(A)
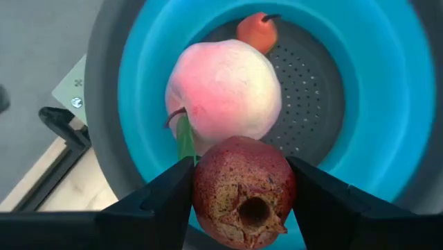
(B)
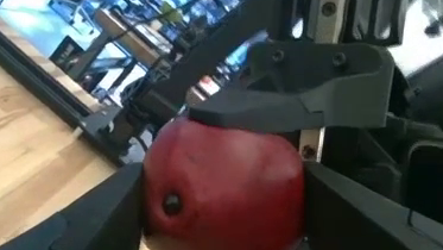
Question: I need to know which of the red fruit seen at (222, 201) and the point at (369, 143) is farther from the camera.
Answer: That's the point at (369, 143).

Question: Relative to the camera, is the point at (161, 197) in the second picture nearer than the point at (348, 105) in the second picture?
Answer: yes

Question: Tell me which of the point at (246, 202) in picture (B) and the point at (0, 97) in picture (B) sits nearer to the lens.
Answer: It looks like the point at (246, 202) in picture (B) is nearer.

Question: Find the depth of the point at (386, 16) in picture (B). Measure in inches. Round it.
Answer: Somewhere near 6 inches.

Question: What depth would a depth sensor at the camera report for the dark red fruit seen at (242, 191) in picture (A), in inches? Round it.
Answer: Its depth is about 3 inches.

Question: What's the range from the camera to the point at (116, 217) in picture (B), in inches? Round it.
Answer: About 3 inches.

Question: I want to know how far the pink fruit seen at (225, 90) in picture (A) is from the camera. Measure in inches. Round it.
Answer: 5 inches, roughly.

